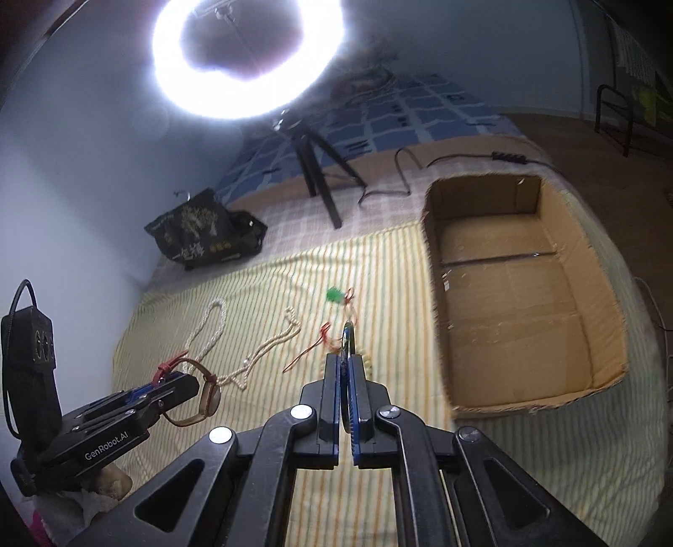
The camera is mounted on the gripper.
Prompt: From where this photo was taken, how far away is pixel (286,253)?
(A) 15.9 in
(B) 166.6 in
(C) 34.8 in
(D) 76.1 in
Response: A

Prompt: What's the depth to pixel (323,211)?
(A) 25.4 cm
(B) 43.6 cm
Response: B

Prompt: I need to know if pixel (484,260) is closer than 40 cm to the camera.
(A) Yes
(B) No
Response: A

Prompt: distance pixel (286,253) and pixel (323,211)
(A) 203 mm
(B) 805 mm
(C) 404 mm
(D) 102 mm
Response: D

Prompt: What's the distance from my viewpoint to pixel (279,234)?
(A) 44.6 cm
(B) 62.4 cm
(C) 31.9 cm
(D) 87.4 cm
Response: A

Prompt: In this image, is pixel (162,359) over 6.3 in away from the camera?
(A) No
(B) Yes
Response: B

